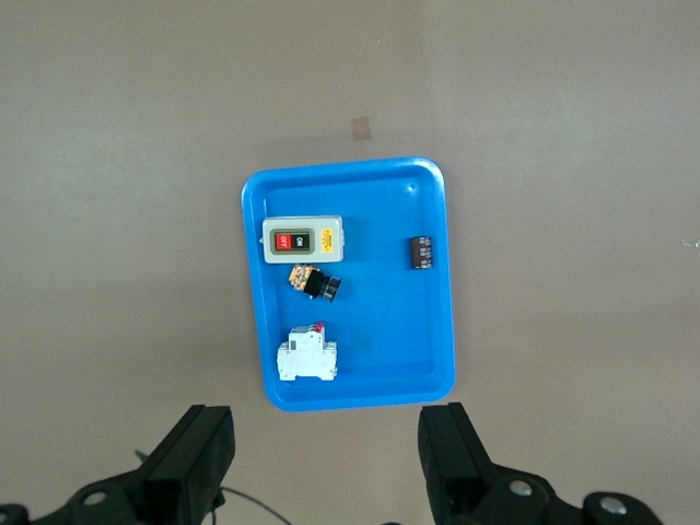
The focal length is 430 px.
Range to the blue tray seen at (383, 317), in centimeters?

60.1 cm from the camera.

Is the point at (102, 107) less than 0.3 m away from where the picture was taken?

No

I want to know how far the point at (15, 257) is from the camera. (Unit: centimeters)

That's 59.8 cm.

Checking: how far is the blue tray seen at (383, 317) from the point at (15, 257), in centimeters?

Close to 53.0 cm.

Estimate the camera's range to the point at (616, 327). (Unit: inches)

23.5 in.

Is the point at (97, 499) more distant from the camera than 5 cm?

Yes

